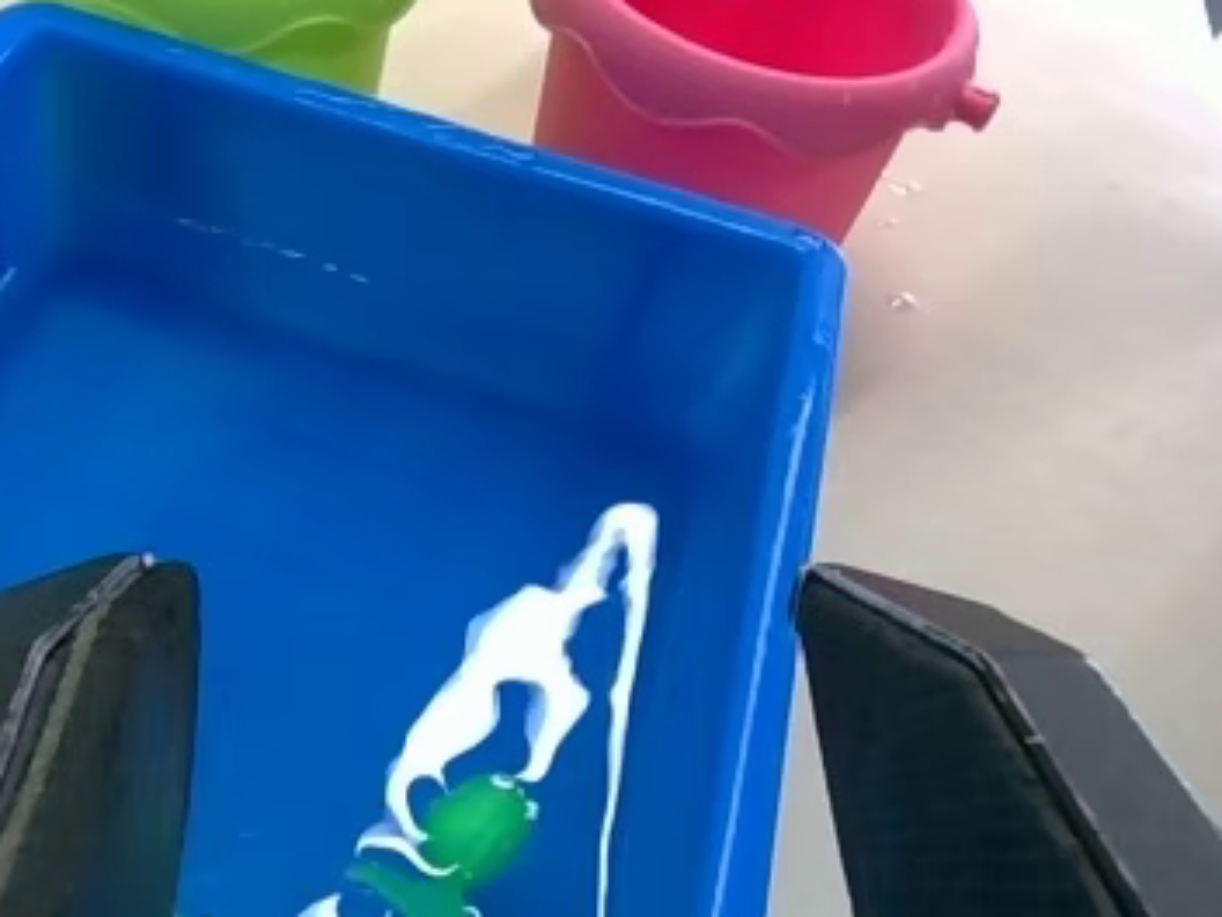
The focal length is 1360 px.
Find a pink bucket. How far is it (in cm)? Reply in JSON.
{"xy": [765, 88], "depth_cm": 30.7}
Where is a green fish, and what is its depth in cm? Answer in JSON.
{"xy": [480, 821], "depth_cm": 23.9}
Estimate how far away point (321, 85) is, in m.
0.29
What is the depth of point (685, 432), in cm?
30.3
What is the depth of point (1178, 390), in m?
0.41
